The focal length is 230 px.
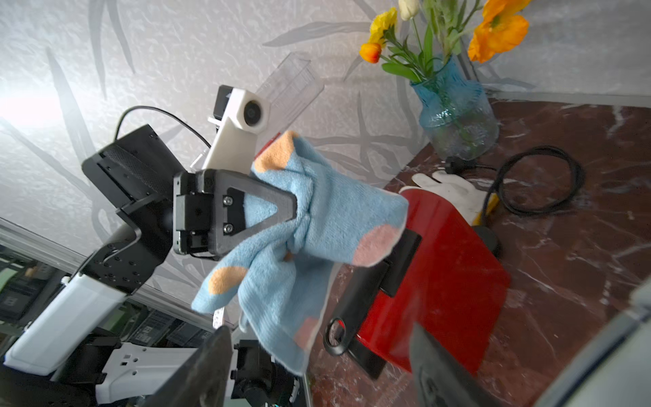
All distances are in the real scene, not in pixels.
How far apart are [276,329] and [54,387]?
0.380 metres

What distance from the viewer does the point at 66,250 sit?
572 mm

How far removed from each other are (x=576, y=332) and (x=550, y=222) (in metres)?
0.144

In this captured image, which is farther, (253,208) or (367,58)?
(367,58)

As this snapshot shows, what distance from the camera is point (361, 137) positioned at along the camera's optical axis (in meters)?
0.635

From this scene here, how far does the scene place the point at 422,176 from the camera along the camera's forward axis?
0.565 metres

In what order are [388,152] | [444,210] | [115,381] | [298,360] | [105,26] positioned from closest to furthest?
[298,360] → [444,210] → [115,381] → [105,26] → [388,152]

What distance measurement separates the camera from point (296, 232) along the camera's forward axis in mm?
160

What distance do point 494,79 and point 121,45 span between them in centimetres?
82.6

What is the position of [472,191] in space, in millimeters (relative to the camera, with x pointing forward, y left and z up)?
(446, -302, 26)

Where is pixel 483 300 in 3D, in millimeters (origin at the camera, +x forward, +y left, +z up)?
(306, -223, -119)

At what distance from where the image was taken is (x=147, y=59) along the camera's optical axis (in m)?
0.466

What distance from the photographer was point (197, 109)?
521 mm

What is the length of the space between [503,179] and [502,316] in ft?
0.674

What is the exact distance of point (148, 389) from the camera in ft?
1.140

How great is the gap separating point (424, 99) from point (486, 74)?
24.6cm

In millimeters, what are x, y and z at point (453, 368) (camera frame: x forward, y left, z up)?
(66, -39, -44)

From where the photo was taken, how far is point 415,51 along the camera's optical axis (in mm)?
465

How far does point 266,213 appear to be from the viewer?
176mm

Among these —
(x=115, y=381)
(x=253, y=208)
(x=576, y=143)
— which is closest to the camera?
(x=253, y=208)

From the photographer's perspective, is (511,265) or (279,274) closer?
(279,274)

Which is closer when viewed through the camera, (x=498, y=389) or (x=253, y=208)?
(x=253, y=208)

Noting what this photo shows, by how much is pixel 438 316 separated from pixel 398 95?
0.525 metres
